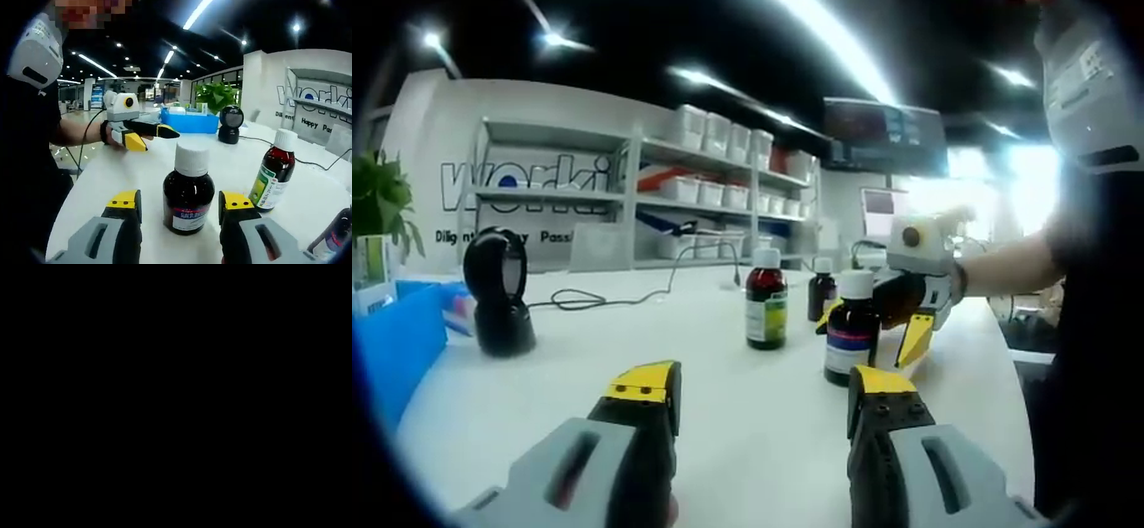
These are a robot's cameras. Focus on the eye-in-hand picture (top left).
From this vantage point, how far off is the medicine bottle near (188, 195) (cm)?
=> 8.4 cm
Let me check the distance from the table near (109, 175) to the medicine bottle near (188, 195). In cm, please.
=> 17.0 cm
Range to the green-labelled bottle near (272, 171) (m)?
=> 0.101 m
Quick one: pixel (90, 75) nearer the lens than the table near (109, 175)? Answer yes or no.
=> No
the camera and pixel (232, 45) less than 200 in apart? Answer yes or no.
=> Yes
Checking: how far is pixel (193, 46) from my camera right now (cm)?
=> 320.6 cm
